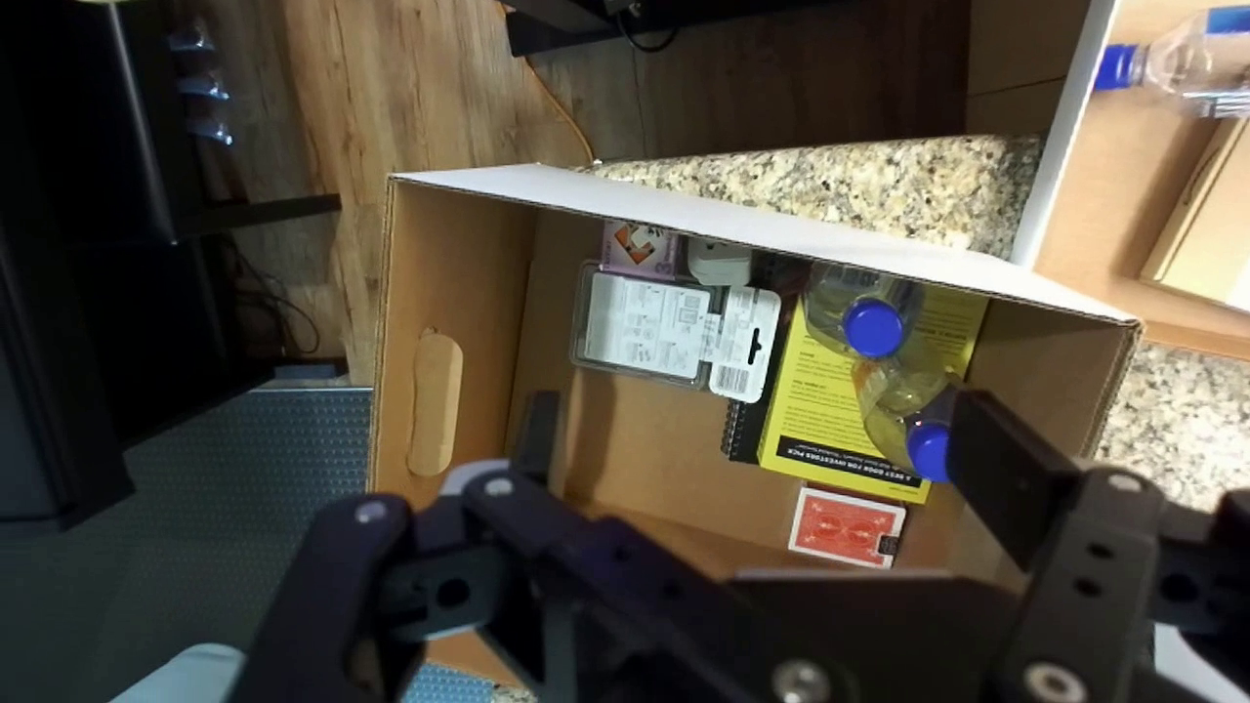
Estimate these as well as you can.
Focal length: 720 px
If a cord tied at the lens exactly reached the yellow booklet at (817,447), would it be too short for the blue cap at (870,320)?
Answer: no
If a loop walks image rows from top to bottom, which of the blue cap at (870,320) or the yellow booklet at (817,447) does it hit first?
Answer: the blue cap
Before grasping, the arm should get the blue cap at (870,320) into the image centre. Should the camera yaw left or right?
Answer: right
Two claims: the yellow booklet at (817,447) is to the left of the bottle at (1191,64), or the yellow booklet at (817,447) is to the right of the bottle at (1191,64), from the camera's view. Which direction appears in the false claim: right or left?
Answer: right
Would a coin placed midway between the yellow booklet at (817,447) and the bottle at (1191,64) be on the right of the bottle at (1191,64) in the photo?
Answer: no
